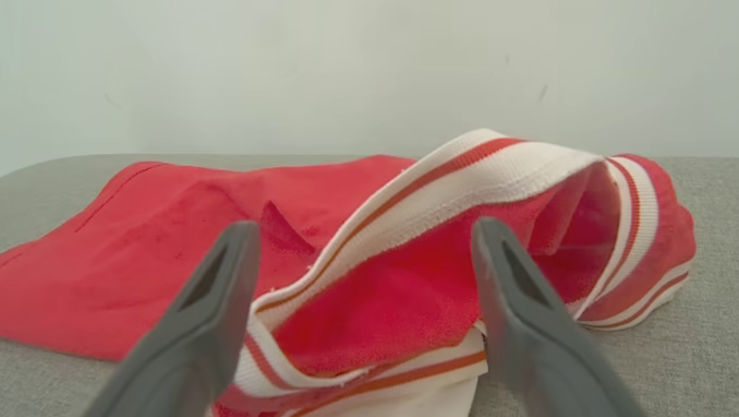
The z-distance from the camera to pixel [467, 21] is 52.9 cm.
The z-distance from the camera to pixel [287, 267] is 25.8 cm.
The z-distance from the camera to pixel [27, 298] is 29.7 cm.
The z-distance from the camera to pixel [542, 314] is 8.5 cm.
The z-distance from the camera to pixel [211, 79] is 68.8 cm.
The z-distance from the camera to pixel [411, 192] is 14.2 cm.
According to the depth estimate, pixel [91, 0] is 70.6 cm from the camera.
